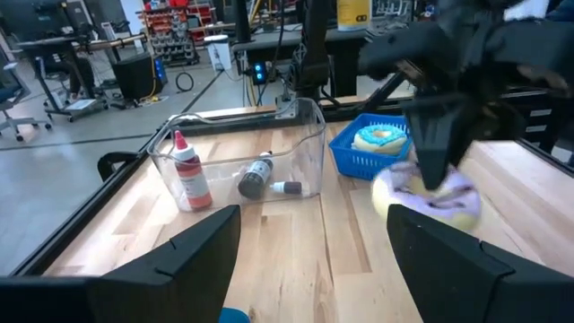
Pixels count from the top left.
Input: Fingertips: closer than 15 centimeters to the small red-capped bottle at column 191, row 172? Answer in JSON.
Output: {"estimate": false}
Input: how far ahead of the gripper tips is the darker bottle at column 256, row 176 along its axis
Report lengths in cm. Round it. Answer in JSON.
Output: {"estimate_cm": 29}
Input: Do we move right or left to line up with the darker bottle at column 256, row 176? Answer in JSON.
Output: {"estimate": "left"}
